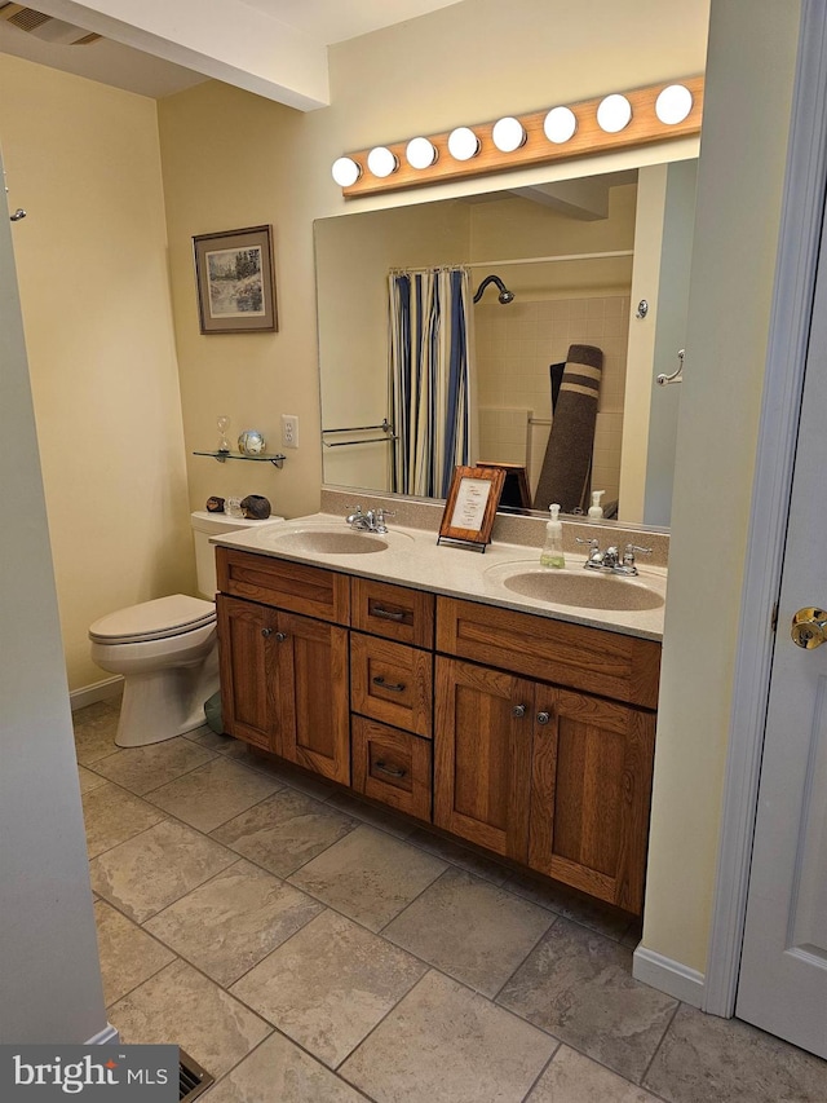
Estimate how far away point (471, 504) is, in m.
2.424
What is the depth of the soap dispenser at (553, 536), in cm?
218.4
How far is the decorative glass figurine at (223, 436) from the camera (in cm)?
320.1
